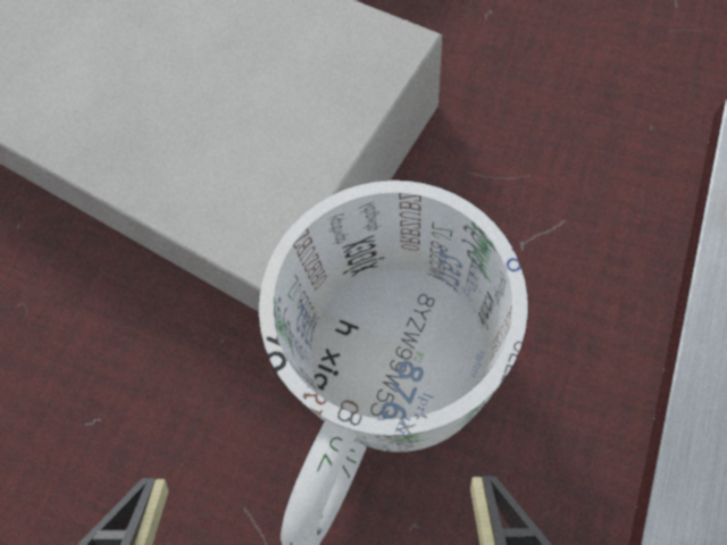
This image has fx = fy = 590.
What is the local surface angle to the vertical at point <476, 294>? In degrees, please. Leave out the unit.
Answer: 1
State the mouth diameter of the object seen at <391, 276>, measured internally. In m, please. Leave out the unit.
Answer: 0.069
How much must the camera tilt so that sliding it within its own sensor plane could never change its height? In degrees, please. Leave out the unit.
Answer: 22
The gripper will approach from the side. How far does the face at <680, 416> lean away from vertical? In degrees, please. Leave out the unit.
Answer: 90
